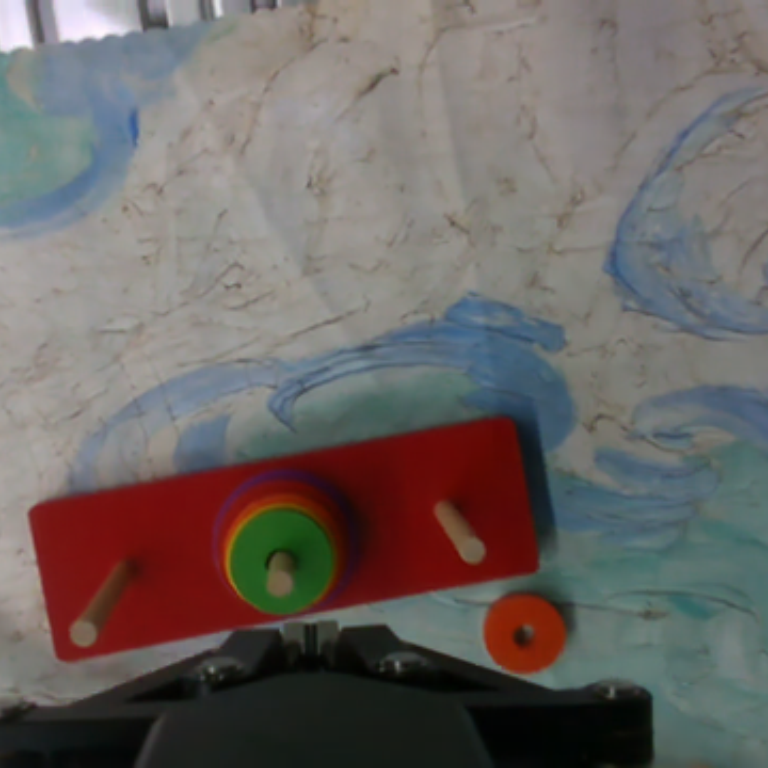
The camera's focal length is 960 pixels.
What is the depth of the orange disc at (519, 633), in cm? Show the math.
True size ≈ 3.0 cm
Edge pixels: (485, 633), (566, 633)
Size in the image = 566 - 485 = 81 px
Depth = focal length × true size / size in the image = 960 × 3.0 / 81 = 35.6 cm
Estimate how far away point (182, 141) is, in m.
0.350
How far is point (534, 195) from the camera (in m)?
0.352
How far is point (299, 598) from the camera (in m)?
0.314
